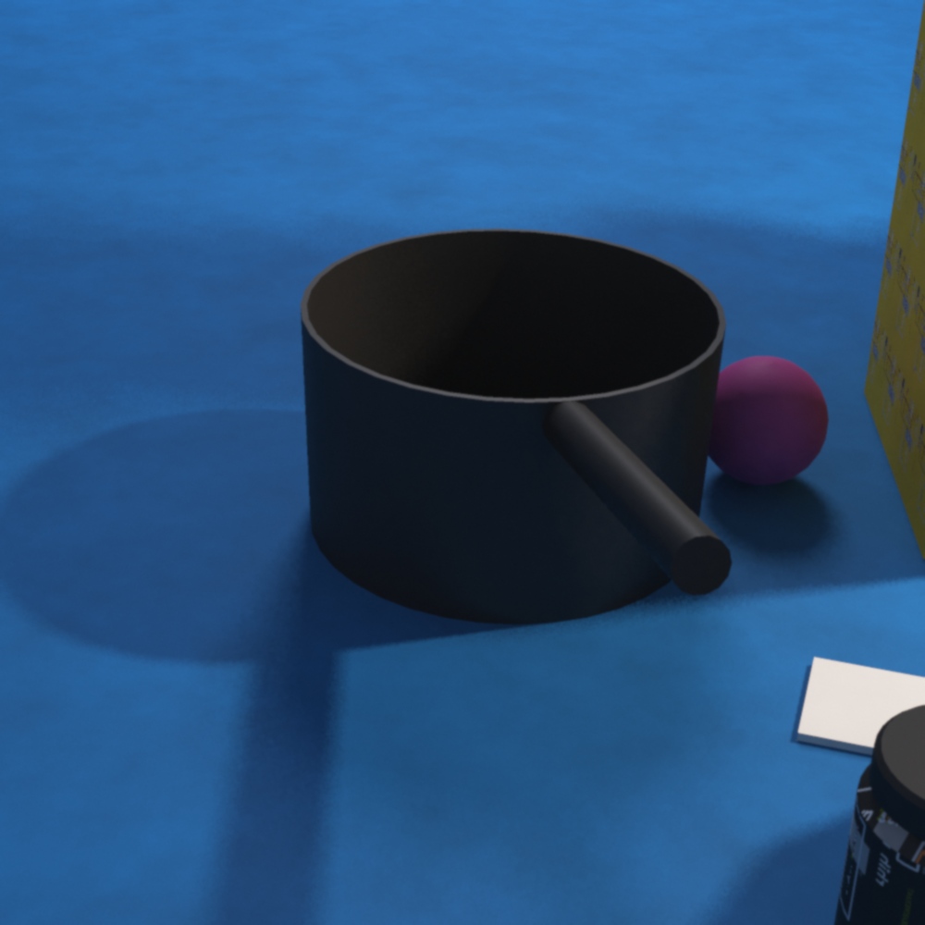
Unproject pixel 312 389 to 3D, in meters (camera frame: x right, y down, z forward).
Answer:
(-0.069, -0.033, 0.817)

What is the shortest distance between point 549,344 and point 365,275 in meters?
0.11

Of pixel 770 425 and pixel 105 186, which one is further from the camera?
pixel 105 186

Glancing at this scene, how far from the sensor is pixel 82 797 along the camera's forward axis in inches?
27.27

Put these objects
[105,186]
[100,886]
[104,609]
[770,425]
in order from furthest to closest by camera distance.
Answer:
[105,186] → [770,425] → [104,609] → [100,886]

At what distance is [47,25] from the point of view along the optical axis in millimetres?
1662

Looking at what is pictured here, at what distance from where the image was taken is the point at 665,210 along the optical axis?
1279 mm

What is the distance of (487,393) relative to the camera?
0.96 metres

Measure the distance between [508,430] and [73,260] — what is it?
20.03 inches

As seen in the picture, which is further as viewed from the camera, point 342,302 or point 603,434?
point 342,302

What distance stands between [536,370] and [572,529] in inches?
7.39

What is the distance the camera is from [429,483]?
0.78 m

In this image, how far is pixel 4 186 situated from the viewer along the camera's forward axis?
1.28 metres

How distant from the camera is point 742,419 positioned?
88.9cm

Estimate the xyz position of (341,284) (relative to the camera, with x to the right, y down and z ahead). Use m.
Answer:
(-0.060, -0.089, 0.883)

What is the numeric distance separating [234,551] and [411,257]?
0.591 feet

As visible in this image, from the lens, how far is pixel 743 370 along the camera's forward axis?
90.1 centimetres
